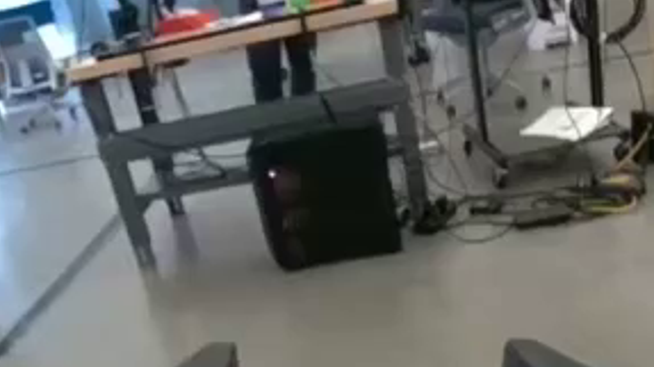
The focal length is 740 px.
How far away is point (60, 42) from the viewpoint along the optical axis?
5.62 meters

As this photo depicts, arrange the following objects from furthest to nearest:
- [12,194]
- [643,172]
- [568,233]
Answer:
[12,194]
[643,172]
[568,233]

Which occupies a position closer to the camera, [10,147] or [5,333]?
[5,333]

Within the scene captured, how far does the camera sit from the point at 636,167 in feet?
9.90

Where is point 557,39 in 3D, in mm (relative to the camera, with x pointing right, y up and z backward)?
(1252, 773, -4142)

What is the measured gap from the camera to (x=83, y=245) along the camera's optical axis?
11.379 feet

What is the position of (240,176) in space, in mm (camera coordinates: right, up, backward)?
(-353, 23, -3033)

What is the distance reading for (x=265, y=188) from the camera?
2.67 m

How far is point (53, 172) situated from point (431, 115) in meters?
2.42

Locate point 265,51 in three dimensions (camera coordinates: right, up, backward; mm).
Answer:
(-256, 540, -3132)

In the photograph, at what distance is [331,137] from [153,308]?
0.90 m

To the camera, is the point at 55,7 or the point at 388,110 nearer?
the point at 388,110

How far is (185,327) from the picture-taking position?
2502mm

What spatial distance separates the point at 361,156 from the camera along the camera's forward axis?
262.5 centimetres

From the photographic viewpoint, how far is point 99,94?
2905mm

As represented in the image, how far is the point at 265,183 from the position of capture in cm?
266.3

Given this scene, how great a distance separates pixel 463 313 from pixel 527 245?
0.49 meters

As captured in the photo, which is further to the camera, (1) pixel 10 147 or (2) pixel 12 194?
(1) pixel 10 147

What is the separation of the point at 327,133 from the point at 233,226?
912 mm

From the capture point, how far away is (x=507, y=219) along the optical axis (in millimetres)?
2795

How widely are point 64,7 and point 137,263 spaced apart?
3.08 m

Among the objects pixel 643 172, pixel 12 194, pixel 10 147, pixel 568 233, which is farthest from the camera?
pixel 10 147

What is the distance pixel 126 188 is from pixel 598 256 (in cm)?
178.8
